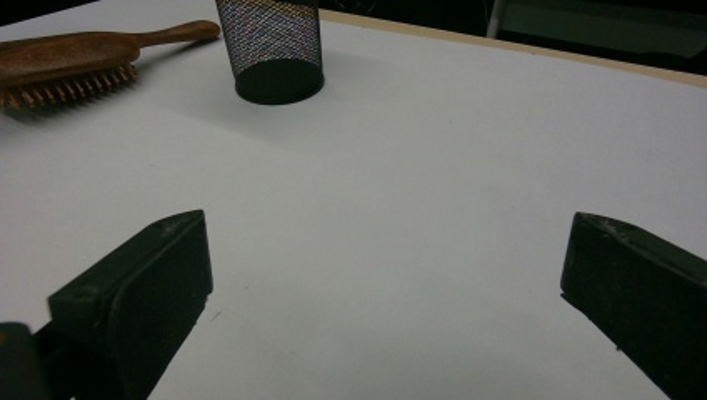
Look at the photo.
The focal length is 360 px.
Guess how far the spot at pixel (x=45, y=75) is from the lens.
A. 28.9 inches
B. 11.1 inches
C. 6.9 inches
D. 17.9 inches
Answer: B
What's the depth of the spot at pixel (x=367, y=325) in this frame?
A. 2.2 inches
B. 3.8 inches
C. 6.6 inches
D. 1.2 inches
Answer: C
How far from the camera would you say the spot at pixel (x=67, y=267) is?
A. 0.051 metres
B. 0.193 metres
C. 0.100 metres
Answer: B
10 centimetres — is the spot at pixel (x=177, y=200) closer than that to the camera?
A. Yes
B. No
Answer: B
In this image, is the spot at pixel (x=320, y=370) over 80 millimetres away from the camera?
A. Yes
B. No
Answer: A
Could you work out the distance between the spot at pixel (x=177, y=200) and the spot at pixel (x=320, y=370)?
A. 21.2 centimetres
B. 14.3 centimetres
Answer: B
